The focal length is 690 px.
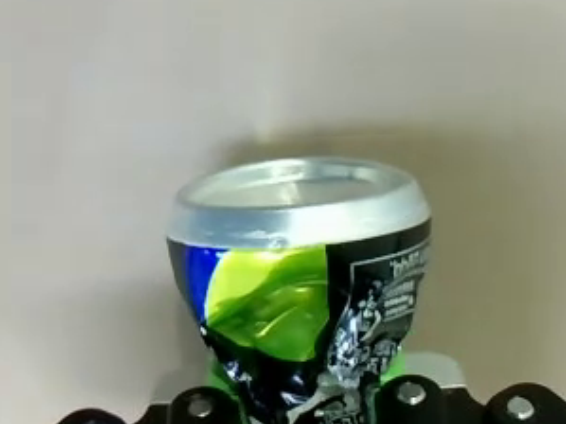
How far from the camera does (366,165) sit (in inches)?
4.79

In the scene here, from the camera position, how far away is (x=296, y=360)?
0.107 meters

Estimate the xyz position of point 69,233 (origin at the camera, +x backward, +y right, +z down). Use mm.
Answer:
(-164, -52, 6)

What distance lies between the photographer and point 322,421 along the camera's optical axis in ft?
0.352

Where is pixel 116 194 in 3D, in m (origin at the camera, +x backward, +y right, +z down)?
(-0.160, -0.039, -0.004)

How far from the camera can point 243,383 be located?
0.359 feet

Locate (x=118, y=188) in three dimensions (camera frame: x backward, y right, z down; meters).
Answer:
(-0.160, -0.039, -0.005)

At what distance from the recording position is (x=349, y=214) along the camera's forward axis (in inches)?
4.22

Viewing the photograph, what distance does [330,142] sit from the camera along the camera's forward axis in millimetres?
151

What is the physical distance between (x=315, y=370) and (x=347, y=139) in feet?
0.196

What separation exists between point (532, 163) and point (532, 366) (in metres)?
0.049

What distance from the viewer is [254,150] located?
0.501ft

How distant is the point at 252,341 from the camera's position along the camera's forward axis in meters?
0.108

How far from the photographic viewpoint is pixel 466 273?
0.506 ft

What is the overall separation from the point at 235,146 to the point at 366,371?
0.211 ft

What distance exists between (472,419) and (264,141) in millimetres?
76
